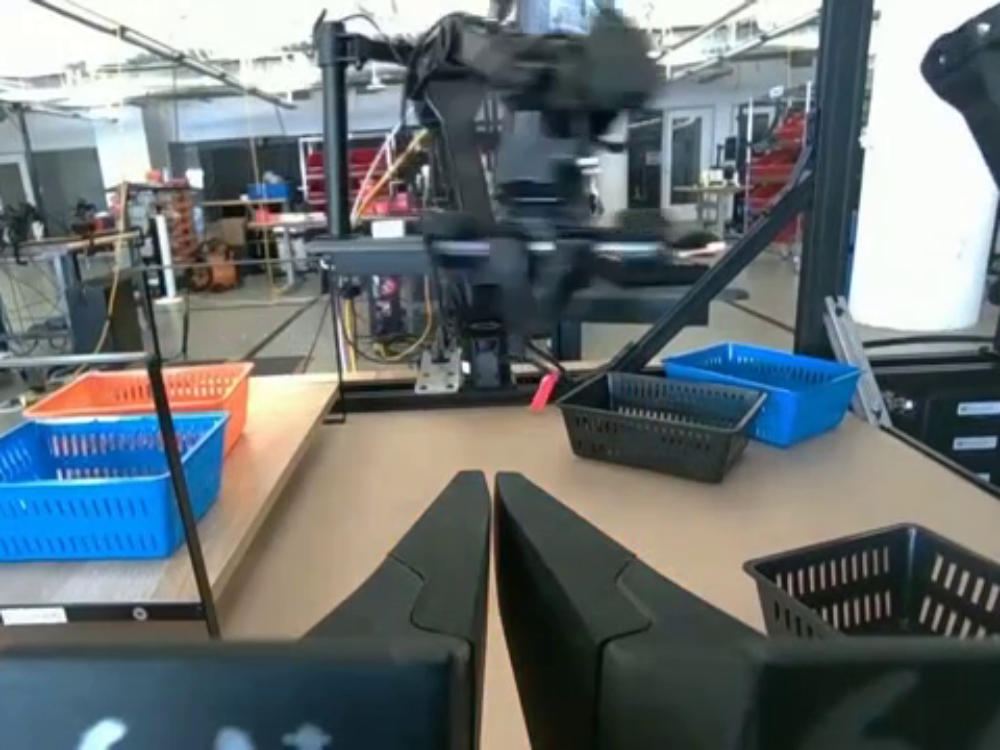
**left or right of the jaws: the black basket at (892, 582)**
right

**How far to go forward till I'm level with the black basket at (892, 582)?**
21.1 cm

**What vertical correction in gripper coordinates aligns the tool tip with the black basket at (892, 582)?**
17.2 cm down

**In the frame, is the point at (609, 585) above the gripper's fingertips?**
no

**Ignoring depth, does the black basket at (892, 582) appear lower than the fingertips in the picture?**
yes

